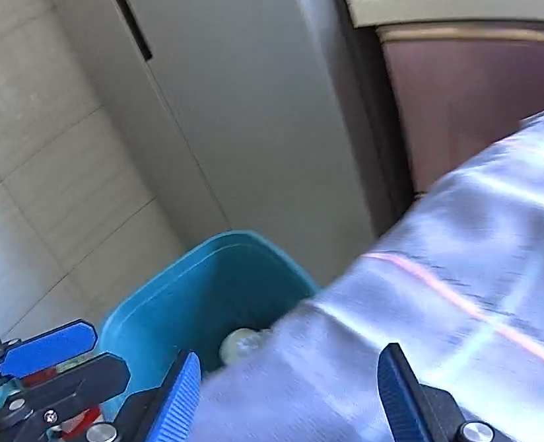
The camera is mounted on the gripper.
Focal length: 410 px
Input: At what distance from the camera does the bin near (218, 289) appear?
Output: Approx. 426 mm.
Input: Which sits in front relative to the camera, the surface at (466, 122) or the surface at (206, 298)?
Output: The surface at (206, 298).
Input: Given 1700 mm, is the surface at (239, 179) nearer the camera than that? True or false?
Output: True.
